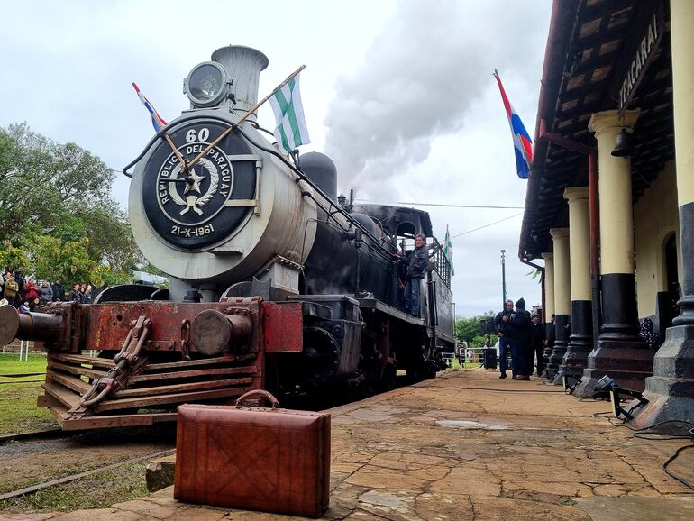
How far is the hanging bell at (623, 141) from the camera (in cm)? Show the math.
Endpoints: (627, 128), (617, 157)
Real size ≈ 29.6 cm
Size in pixels = √((627 − 617)² + (157 − 128)²) = 31 px
Focal length ≈ 620 px
Depth = focal length × real size ÷ size in pixels = 620 × 29.6 ÷ 31 = 592.0 cm
